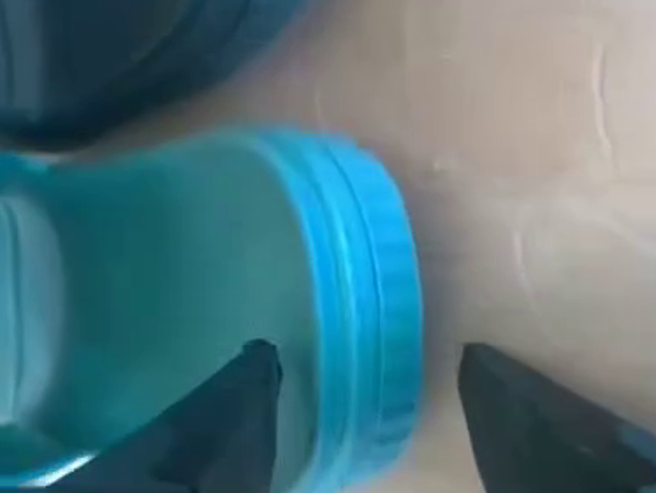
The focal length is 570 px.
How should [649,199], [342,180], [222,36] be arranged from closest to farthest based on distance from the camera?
[649,199] < [342,180] < [222,36]

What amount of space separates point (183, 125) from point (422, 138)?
0.319 ft

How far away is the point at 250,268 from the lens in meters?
0.128

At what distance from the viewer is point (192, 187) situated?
0.140 m

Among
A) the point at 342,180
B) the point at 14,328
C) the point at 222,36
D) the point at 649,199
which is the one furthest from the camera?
the point at 14,328

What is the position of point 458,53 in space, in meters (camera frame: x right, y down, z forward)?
(0.026, -0.038, 0.114)

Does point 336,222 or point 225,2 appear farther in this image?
point 225,2

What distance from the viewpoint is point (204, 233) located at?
13.9cm

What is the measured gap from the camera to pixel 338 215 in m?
0.109

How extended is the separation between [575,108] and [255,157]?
62 millimetres

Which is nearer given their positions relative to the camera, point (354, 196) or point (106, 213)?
point (354, 196)

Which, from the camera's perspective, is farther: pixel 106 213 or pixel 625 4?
pixel 106 213

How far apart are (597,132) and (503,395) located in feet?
0.154

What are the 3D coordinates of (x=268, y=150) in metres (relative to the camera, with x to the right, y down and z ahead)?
(-0.012, -0.020, 0.120)

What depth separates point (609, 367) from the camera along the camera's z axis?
0.318 ft

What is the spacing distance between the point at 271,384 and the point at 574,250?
5.7 cm

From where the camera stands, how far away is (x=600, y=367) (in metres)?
0.098

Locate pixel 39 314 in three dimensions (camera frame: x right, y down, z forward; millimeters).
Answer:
(-95, 22, 186)

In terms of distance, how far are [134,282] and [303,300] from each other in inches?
2.65

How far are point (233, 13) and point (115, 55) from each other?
0.139 ft

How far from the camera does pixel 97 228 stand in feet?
0.555

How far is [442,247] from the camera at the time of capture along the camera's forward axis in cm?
12.0

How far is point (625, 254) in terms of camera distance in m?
0.094
